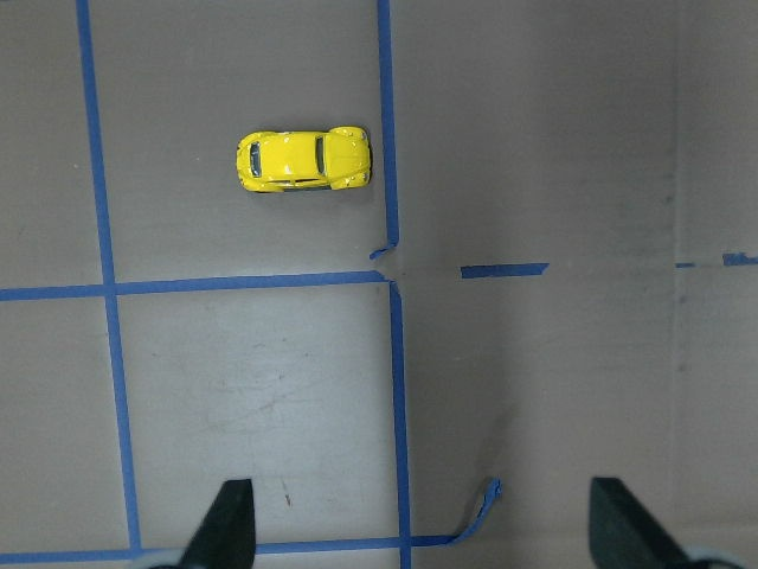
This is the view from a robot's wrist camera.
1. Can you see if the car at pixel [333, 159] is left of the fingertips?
Yes
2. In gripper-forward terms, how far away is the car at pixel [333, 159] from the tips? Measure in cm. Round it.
28 centimeters
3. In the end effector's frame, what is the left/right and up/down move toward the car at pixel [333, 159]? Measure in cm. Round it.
Left: 5 centimeters / up: 13 centimeters
